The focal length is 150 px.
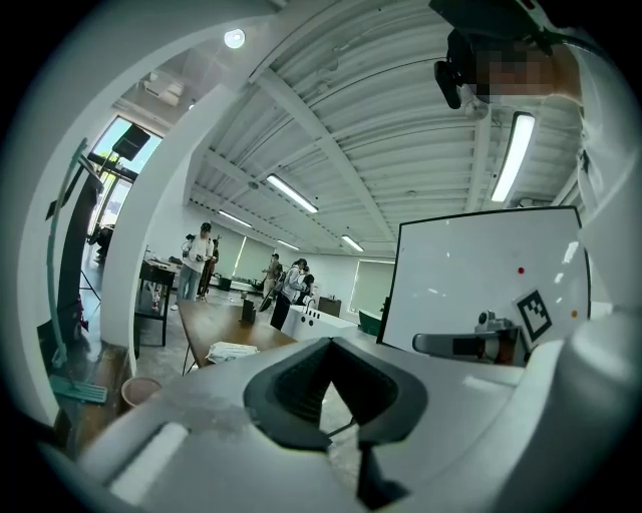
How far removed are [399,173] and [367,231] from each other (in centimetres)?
214.5

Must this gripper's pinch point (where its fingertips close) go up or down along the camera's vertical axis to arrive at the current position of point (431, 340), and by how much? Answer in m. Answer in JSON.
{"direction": "down", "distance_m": 0.040}

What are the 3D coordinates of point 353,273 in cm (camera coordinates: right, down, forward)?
(94.9, 43.6, 487.5)

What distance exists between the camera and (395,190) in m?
2.25

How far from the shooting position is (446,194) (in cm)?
191.1

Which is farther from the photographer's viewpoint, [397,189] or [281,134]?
[397,189]

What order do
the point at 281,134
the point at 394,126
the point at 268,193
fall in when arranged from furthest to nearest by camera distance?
1. the point at 268,193
2. the point at 281,134
3. the point at 394,126

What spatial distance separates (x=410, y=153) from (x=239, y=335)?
248.0 cm

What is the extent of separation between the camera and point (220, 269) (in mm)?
4573

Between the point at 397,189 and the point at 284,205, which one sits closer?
the point at 397,189

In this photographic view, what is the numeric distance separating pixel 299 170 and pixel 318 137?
95.2 cm

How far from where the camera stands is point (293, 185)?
9.156 feet

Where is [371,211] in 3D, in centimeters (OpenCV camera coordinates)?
(87.9, -89.5, 268.8)

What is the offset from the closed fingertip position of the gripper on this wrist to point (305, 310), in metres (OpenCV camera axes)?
(-0.382, 0.941, 2.774)

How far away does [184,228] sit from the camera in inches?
159.21

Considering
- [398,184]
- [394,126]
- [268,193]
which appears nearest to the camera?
[394,126]

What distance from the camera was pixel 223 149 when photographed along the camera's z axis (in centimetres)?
203.1

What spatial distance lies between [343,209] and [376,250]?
6.646ft

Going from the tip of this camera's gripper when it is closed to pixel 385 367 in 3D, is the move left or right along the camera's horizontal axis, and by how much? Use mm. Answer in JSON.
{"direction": "right", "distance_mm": 22}

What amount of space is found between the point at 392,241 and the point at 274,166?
10.780 feet

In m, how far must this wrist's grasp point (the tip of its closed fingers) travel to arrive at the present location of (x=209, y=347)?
0.70

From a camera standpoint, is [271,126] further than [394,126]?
Yes

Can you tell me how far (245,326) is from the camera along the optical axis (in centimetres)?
88.6

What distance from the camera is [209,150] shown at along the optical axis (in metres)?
1.97

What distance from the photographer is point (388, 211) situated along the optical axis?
2.88 meters

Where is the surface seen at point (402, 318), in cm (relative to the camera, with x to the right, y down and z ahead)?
(50.0, 37.5, 87.3)

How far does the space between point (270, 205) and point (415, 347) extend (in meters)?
4.29
